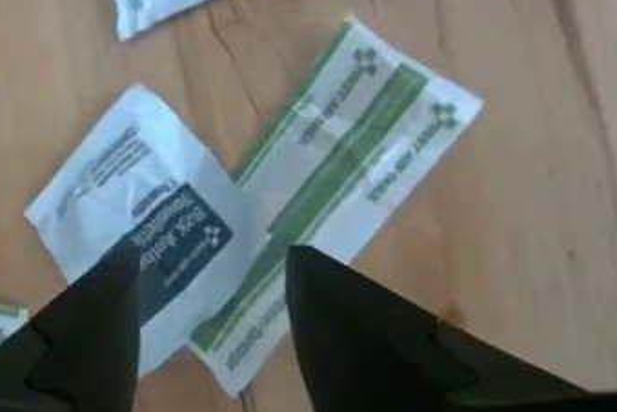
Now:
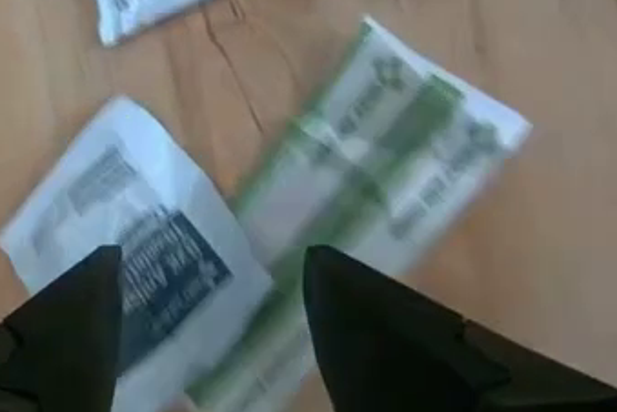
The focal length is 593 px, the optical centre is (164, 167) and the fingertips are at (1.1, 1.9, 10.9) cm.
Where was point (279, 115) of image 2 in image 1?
[273, 99]
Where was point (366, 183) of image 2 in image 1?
[347, 154]
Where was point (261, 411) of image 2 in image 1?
[257, 351]
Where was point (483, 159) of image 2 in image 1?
[443, 132]
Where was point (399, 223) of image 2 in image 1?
[374, 187]
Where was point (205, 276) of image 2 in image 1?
[209, 236]
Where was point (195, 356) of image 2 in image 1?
[200, 306]
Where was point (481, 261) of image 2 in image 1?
[443, 218]
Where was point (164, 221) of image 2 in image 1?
[174, 191]
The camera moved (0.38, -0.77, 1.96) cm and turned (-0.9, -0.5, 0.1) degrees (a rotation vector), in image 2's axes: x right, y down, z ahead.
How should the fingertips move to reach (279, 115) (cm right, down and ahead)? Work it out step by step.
Match in image 1: (273, 99)
Lens distortion: small
Corrected for the turn = (273, 99) rotated by (0.9, 0.5, -0.1) degrees = (278, 89)
Disparity in y = 89 - 115 = -26 px
Pixels from centre = 89 - 167 = -78 px
Depth = (focal length · move down - pixels from centre · move ahead) / disparity = (593 · (-0.77) - (-78) · 1.96) / (-26) = (-456.61 - (-152.88)) / (-26) = -303.73 / (-26) = 11.7 cm
Right of the camera = (x - centre x) · depth / focal length = (279 - 164) · 11.7 / 593 = 2.3 cm
Down from the camera = (y - centre y) · depth / focal length = (115 - 167) · 11.7 / 593 = -1.0 cm
Offset = (right, down, depth) - fingertips = (2.3, -1.0, 11.7) - (1.1, 1.9, 10.9) = (1.2, -2.9, 0.8) cm
Would closing now pinch that exact spot? no
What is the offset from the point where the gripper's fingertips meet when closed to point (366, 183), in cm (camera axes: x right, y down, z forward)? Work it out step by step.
Match in image 1: (347, 154)
Lens distortion: small
Corrected for the turn = (347, 154) rotated by (0.9, 0.5, -0.1) degrees = (353, 144)
Disparity in y = 144 - 183 = -39 px
Pixels from centre = 144 - 167 = -23 px
Depth = (focal length · move down - pixels from centre · move ahead) / disparity = (593 · (-0.77) - (-23) · 1.96) / (-39) = (-456.61 - (-45.08)) / (-39) = -411.53 / (-39) = 10.6 cm
Right of the camera = (x - centre x) · depth / focal length = (366 - 164) · 10.6 / 593 = 3.6 cm
Down from the camera = (y - centre y) · depth / focal length = (183 - 167) · 10.6 / 593 = 0.3 cm
Offset = (right, down, depth) - fingertips = (3.6, 0.3, 10.6) - (1.1, 1.9, 10.9) = (2.5, -1.6, -0.3) cm
Would closing now pinch that exact spot? maybe
